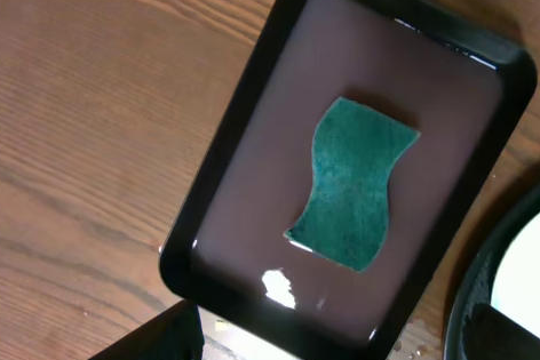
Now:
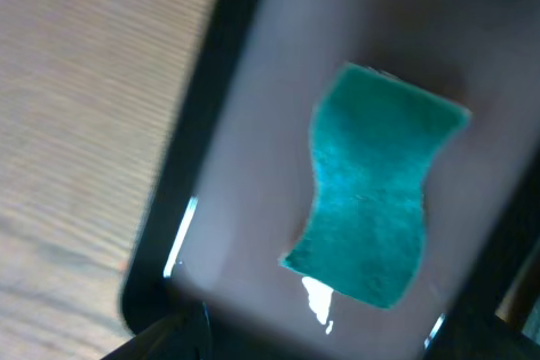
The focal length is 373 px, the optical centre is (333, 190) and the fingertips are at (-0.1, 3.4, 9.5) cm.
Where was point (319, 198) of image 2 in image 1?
[315, 189]
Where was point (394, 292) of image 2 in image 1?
[365, 259]
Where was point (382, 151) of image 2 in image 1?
[361, 157]
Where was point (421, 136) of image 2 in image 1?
[387, 148]
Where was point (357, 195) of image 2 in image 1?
[342, 186]
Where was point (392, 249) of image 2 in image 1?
[366, 227]
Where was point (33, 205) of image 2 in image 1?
[87, 190]
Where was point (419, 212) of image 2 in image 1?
[385, 201]
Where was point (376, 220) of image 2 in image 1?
[355, 205]
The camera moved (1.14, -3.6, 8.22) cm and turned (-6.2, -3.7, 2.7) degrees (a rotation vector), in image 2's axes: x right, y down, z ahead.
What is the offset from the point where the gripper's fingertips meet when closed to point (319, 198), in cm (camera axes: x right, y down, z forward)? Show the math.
Match in image 1: (315, 189)
Lens distortion: small
Without the rotation = (315, 189) rotated by (6.2, 3.7, -2.7) degrees = (338, 149)
Shift in y = 149 - 198 = -49 px
Pixels from centre = 149 - 190 = -41 px
Depth = (focal length * move down - pixels from centre * move ahead) / shift = (373 * (-3.6) - (-41) * 8.22) / (-49) = (-1342.8 - (-337.02)) / (-49) = -1005.78 / (-49) = 20.5 cm
Right of the camera = (x - centre x) * depth / focal length = (319 - 333) * 20.5 / 373 = -0.8 cm
Down from the camera = (y - centre y) * depth / focal length = (198 - 190) * 20.5 / 373 = 0.4 cm
Offset = (right, down, depth) - fingertips = (-0.8, 0.4, 20.5) - (-0.1, 3.4, 9.5) = (-0.7, -3.0, 11.0) cm
Between the fingers? no
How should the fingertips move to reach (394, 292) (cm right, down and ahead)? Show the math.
Match in image 1: (365, 259)
Lens distortion: small
Without the rotation = (365, 259) rotated by (6.2, 3.7, -2.7) degrees = (391, 216)
Shift in y = 216 - 292 = -76 px
Pixels from centre = 216 - 190 = 26 px
Depth = (focal length * move down - pixels from centre * move ahead) / shift = (373 * (-3.6) - 26 * 8.22) / (-76) = (-1342.8 - 213.72) / (-76) = -1556.52 / (-76) = 20.5 cm
Right of the camera = (x - centre x) * depth / focal length = (394 - 333) * 20.5 / 373 = 3.4 cm
Down from the camera = (y - centre y) * depth / focal length = (292 - 190) * 20.5 / 373 = 5.6 cm
Offset = (right, down, depth) - fingertips = (3.4, 5.6, 20.5) - (-0.1, 3.4, 9.5) = (3.5, 2.2, 11.0) cm
Between the fingers? no
